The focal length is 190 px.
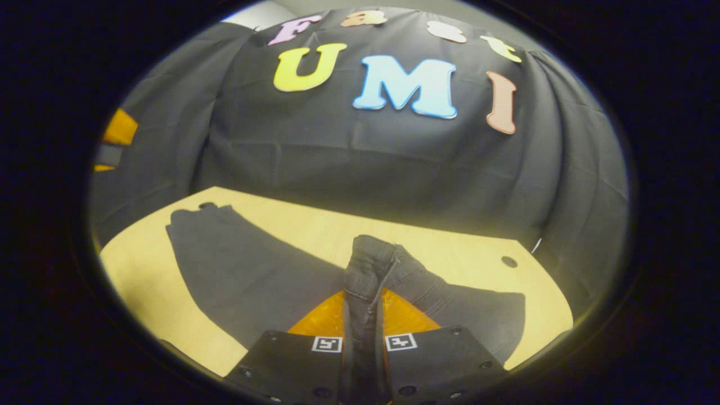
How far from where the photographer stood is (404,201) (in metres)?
0.63

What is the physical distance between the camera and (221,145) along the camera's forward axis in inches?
25.85

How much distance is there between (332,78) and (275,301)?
2.531ft

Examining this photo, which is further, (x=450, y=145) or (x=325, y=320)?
(x=450, y=145)

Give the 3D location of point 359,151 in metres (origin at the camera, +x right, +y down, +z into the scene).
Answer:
(-0.007, -0.221, 0.600)

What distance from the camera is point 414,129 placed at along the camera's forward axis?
53.9 cm

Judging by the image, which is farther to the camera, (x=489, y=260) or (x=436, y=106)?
(x=436, y=106)

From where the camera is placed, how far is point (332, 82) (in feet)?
1.71

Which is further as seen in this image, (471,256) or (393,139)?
(393,139)

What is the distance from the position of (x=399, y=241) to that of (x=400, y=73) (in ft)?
2.13

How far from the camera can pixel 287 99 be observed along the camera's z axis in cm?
56.3

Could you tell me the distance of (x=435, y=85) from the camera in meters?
0.46

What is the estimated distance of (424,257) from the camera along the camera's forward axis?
365 millimetres

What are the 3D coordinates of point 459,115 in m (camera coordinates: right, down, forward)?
(0.346, -0.366, 0.484)

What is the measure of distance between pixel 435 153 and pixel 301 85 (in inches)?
23.75

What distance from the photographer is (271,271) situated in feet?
0.77

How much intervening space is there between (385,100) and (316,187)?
1.464 feet
